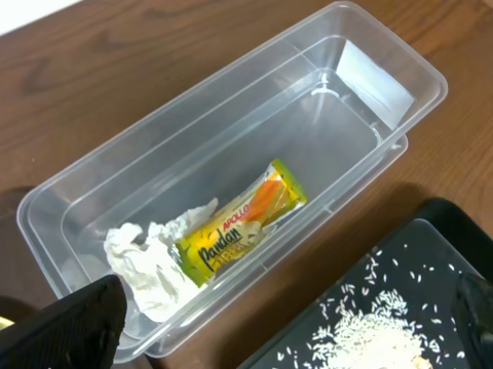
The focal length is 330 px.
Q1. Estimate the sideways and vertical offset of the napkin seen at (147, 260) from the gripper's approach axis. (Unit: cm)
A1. 11.3 cm to the left, 10.2 cm down

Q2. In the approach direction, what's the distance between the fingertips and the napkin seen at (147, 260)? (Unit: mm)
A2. 151 mm

